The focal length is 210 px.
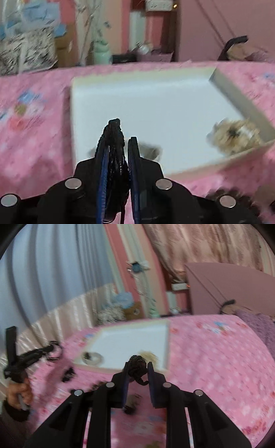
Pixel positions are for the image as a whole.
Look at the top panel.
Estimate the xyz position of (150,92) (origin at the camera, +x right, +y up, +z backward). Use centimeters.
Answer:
(2.7, 3.9, -42.1)

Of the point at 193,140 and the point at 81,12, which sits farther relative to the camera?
the point at 81,12

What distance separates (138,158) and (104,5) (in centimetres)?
104.9

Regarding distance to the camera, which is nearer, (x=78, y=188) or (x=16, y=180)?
(x=78, y=188)

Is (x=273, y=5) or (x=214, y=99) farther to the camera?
(x=273, y=5)

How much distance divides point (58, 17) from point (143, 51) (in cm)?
48.4

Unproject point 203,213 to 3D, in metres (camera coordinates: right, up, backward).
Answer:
(0.027, -0.041, -0.074)

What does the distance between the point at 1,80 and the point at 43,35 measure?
0.951 ft

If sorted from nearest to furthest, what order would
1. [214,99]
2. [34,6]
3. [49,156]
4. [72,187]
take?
[72,187]
[49,156]
[214,99]
[34,6]

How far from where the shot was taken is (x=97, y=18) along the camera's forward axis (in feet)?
3.252

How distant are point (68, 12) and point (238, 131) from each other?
3.242ft

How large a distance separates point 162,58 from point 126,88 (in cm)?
74.1

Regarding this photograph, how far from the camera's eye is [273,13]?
3.535 feet

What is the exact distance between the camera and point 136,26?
107.9 centimetres

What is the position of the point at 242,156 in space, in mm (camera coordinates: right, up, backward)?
(154, -67, -269)

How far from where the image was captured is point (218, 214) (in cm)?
6.8

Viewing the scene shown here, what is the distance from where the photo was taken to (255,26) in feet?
3.587

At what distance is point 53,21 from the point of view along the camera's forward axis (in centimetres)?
84.7

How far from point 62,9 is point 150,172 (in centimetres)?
107.6

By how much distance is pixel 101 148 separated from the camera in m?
0.107

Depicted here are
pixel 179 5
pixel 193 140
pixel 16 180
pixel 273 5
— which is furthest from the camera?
pixel 273 5

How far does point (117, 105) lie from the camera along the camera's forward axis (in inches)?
15.12

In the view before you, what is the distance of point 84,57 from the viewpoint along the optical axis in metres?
1.122
